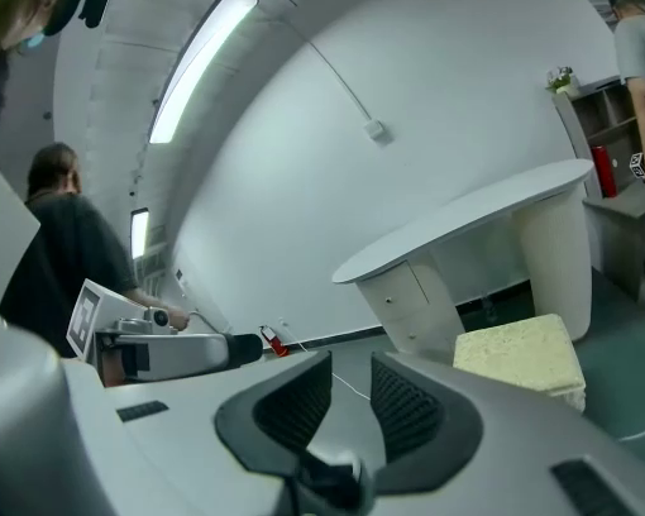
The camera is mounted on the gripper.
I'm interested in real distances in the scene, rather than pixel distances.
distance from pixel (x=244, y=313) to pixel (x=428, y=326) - 2.4 meters
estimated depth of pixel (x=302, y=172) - 1.4 meters
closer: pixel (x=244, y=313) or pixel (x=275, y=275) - Pixel (x=275, y=275)
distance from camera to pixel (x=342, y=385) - 1.3 meters
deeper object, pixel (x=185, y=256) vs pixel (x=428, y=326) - Pixel (x=185, y=256)
